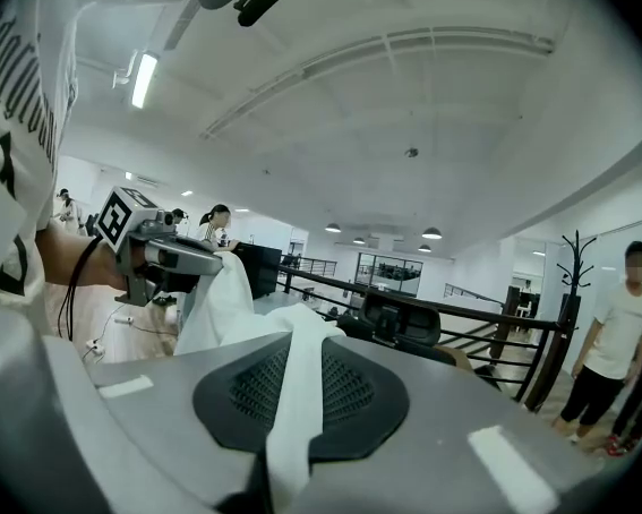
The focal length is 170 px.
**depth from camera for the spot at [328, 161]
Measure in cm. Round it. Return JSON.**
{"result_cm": 385}

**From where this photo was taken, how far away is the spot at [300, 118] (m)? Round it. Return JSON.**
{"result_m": 2.54}

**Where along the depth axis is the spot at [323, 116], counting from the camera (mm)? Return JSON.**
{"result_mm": 2445}

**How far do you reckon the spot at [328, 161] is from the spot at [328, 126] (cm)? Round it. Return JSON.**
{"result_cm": 116}

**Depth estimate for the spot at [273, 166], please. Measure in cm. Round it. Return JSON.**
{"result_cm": 433}

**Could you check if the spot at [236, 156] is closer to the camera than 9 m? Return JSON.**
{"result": true}

